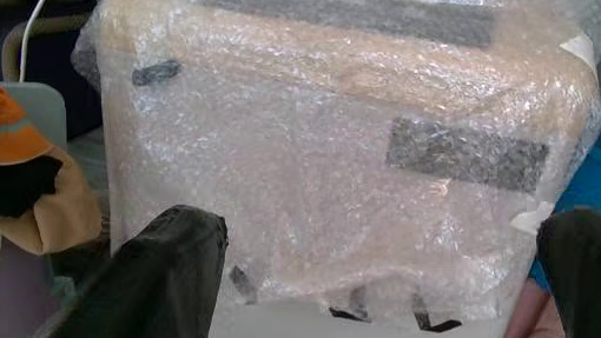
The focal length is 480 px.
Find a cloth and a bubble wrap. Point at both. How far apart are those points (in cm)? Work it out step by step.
Cloth: pixel (6, 190), depth ≈ 44.9 cm
Bubble wrap: pixel (369, 121), depth ≈ 43.4 cm
Offset across the image ≈ 34.7 cm
Depth offset = 44.9 − 43.4 = 1.5 cm
Straight-line distance = √(offset across the image² + depth offset²) = √(34.7² + 1.5²) = 34.7 cm
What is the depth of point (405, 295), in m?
0.475
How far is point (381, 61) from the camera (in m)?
0.427
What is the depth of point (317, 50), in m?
0.426
